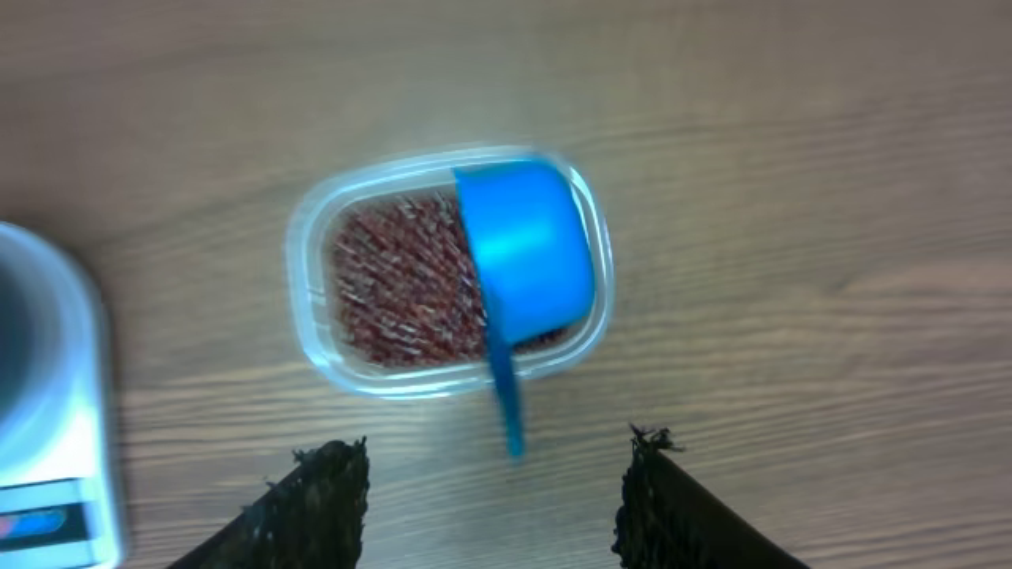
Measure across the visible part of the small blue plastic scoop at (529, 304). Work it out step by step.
Actual size ≈ 4.9 cm
Opposite edges: (488, 312), (594, 293)
Apparent size = sqrt((594 - 488)^2 + (312 - 293)^2) = 108 px
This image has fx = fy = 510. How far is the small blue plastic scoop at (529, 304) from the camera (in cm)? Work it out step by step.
Depth = focal length * actual size / apparent size = 510 * 4.9 / 108 = 23.1 cm
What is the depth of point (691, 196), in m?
0.338
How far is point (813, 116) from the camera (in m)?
0.342
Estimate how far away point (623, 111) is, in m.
0.339
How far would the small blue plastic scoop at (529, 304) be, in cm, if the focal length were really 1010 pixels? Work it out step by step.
Depth = focal length * actual size / apparent size = 1010 * 4.9 / 108 = 45.8 cm
